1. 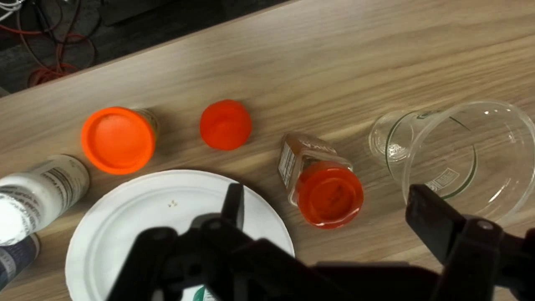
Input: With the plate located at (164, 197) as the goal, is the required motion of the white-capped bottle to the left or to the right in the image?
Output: Right
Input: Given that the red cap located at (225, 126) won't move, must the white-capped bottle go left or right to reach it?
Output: Right
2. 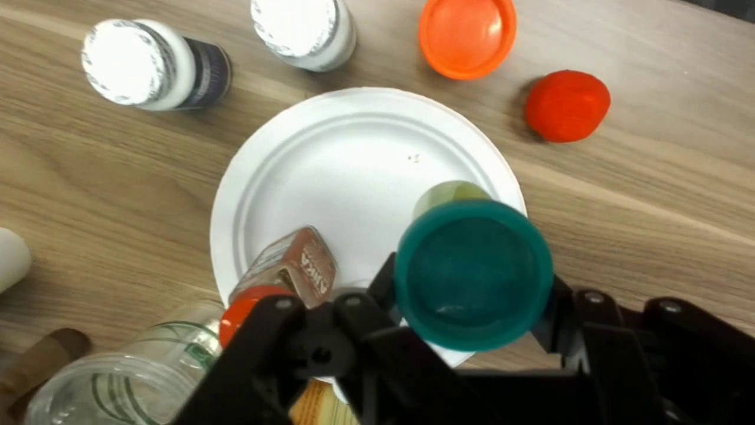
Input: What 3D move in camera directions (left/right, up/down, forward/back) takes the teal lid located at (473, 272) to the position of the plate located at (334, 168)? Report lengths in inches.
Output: Left by 2.5 inches; up by 2.1 inches; forward by 5.8 inches
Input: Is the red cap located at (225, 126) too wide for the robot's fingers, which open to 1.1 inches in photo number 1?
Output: Yes
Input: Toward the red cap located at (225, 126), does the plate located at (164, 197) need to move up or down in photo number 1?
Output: Up
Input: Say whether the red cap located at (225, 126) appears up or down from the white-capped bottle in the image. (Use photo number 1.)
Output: Up
